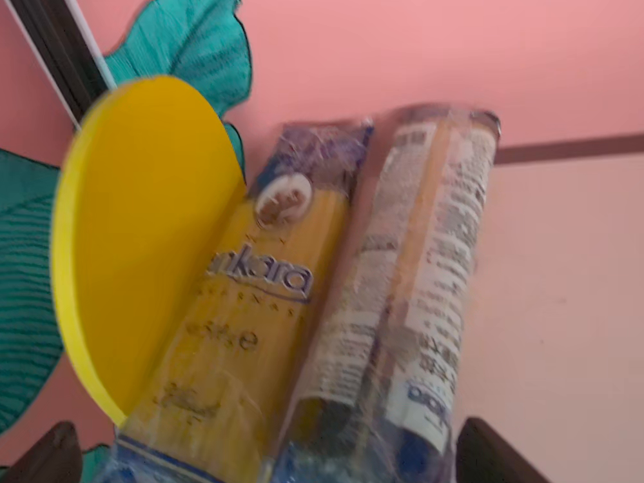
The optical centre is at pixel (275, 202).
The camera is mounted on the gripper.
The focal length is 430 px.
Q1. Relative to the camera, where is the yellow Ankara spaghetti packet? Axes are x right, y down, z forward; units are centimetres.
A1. (-3.0, 9.7, 18.9)

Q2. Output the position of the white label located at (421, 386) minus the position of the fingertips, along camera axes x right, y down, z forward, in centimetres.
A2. (6.4, 2.3, 8.4)

